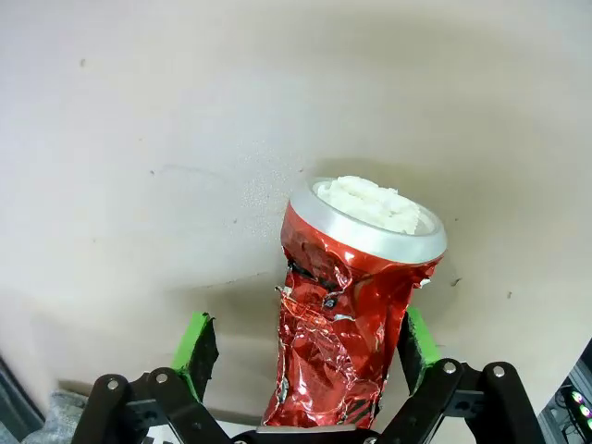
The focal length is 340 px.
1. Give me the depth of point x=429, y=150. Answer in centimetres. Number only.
12
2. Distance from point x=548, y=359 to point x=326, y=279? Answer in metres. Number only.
0.17
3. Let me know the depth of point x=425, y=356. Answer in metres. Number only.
0.10
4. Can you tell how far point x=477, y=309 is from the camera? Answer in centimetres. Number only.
15
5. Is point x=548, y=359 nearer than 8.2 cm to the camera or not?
nope
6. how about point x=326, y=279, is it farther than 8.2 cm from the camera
yep
